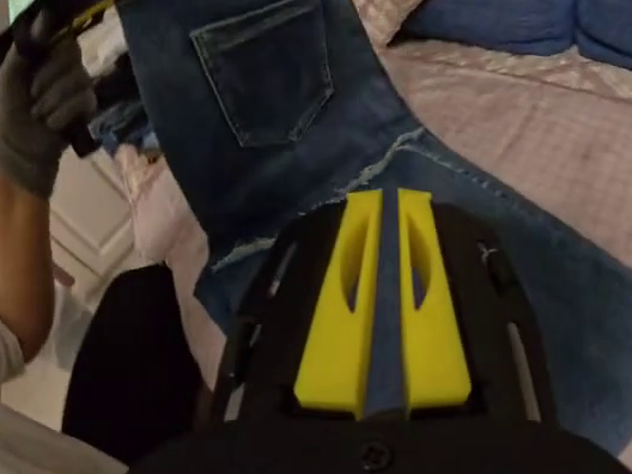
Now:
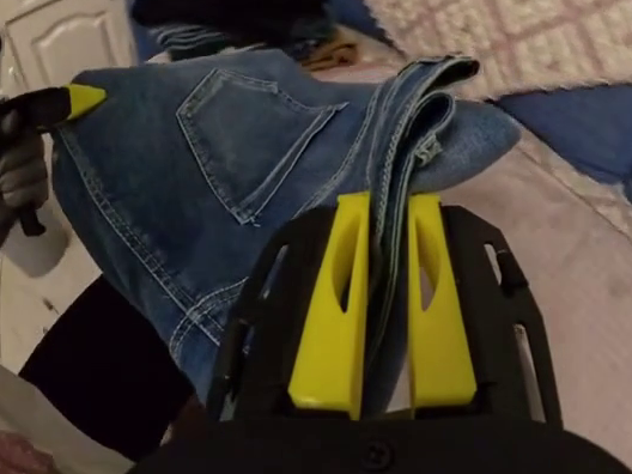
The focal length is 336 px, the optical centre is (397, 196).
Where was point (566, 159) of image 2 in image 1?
[499, 50]
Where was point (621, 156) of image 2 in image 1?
[551, 13]
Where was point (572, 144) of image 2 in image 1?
[494, 34]
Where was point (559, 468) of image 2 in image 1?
on the gripper
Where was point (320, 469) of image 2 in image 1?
on the gripper
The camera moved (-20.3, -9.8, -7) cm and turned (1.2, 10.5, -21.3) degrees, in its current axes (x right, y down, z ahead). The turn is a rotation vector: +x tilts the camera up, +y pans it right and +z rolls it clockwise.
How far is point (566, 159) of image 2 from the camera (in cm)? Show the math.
In image 1: (499, 50)
Lens distortion: too large to triangulate
Depth: about 62.4 cm
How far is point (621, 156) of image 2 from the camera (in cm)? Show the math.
In image 1: (551, 13)
Lens distortion: too large to triangulate
Depth: about 58.6 cm
